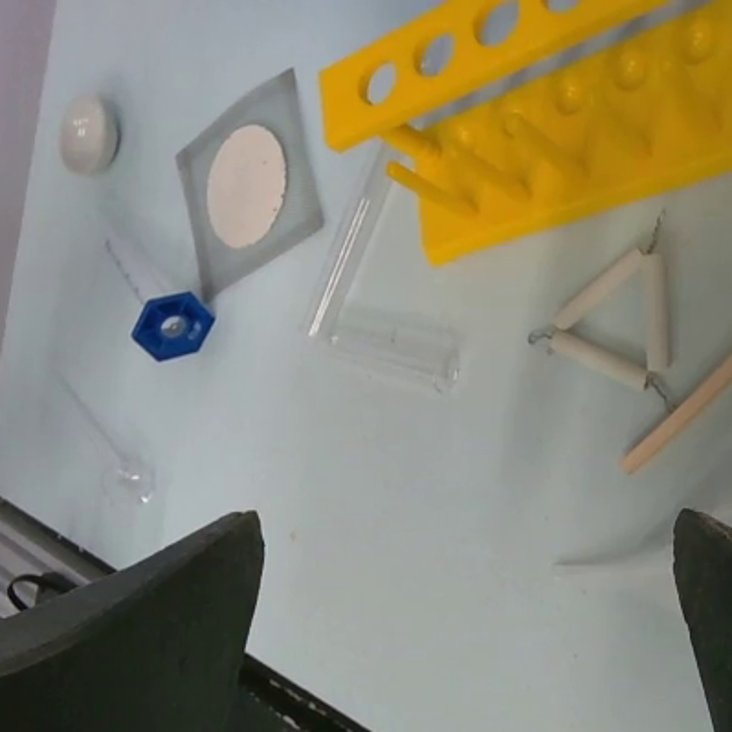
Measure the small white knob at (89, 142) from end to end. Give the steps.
Actual size ~ 6.4 cm
Edge pixels: (89, 94), (89, 175)
Size in pixels = 175 - 94 = 81 px
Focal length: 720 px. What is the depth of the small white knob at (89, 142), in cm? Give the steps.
Depth = focal length * actual size / size in pixels = 720 * 6.4 / 81 = 56.9 cm
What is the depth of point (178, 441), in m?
0.54
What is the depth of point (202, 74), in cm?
53.3
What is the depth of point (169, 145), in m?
0.55
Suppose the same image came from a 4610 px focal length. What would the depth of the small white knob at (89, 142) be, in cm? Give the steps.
Depth = focal length * actual size / size in pixels = 4610 * 6.4 / 81 = 364.2 cm
